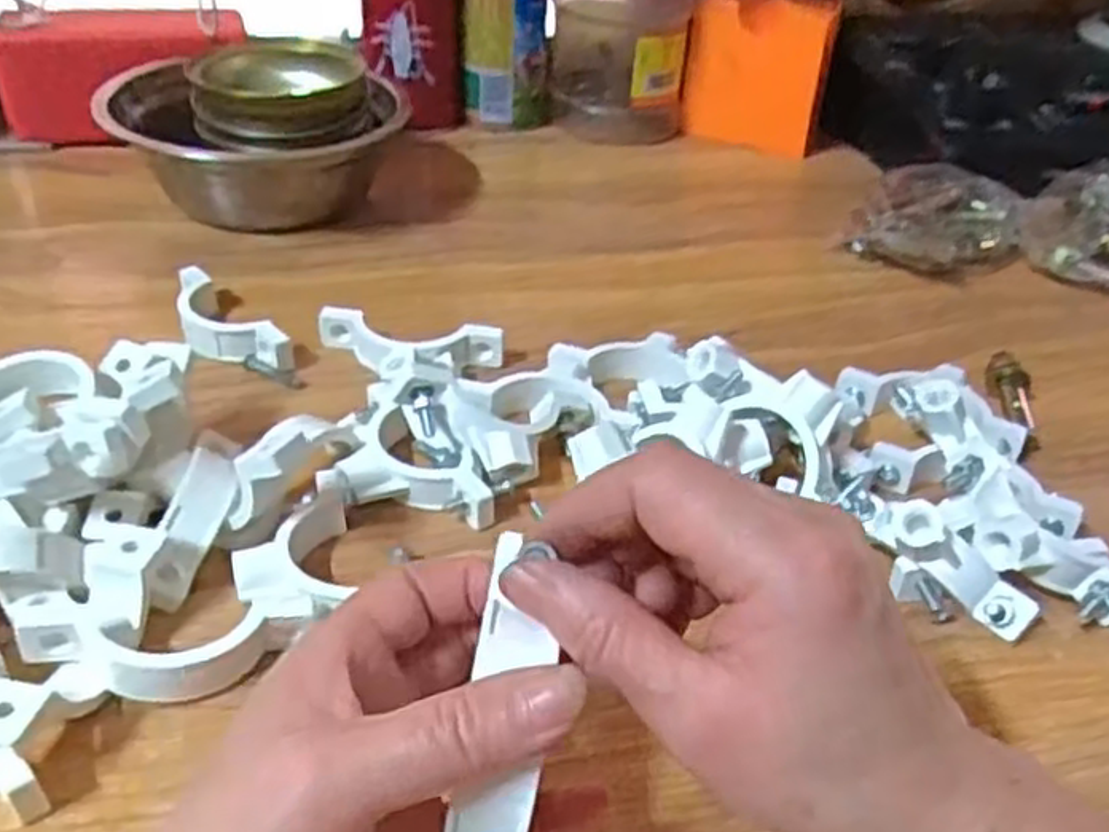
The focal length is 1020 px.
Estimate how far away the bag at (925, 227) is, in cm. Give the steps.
Endpoints: (853, 220), (1024, 220)
True span ≈ 10.6 cm
Apparent span = 1024 - 853 = 171 px
Distance = focal length · true span / apparent span = 1020 · 10.6 / 171 = 63.2 cm
